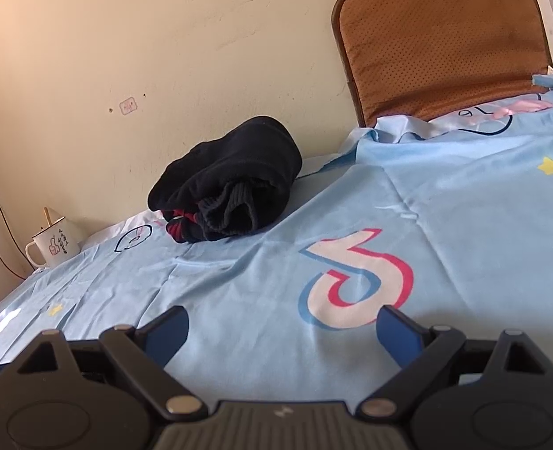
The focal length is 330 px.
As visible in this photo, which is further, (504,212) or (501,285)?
(504,212)

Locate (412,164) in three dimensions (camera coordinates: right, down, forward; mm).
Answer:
(134, -61, 302)

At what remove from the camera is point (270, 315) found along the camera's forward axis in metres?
0.182

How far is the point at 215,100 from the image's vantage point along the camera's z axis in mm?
477

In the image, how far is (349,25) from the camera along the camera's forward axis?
38.1 cm

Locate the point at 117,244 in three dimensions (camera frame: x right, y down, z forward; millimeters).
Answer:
(-264, 31, 505)

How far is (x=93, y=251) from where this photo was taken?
52.3 cm

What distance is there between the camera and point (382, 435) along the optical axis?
0.153ft

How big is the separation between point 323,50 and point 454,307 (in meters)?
0.410

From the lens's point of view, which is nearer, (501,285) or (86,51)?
(501,285)

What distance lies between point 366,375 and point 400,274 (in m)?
0.063

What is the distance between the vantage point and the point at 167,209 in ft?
1.126

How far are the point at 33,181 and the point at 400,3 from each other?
0.775 meters

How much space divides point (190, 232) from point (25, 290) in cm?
43.5

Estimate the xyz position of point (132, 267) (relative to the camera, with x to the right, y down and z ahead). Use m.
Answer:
(-0.175, 0.050, 0.373)

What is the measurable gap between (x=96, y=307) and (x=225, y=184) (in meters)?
0.187

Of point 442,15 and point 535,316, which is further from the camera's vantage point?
point 442,15

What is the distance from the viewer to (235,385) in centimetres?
14.2

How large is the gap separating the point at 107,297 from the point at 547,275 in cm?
37.0

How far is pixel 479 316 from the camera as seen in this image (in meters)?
0.115

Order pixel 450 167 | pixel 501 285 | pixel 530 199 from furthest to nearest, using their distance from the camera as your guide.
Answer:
pixel 450 167, pixel 530 199, pixel 501 285

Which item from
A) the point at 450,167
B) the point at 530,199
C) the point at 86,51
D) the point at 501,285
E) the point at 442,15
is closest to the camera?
the point at 501,285

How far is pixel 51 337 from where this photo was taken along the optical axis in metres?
0.074
